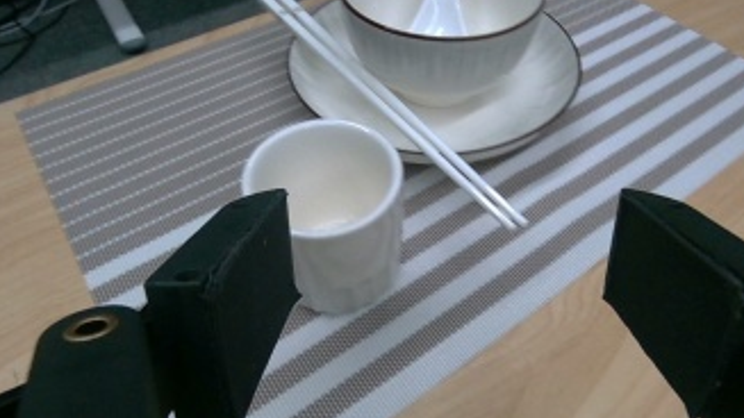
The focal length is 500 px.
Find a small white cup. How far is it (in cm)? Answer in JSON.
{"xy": [333, 207], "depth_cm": 24.7}
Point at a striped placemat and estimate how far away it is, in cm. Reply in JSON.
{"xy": [112, 139], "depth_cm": 30.3}
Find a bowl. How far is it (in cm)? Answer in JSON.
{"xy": [442, 44], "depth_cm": 24.5}
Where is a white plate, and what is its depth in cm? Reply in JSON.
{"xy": [533, 89], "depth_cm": 32.0}
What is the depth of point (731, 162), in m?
0.303
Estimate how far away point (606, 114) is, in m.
0.326
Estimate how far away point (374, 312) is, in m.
0.238
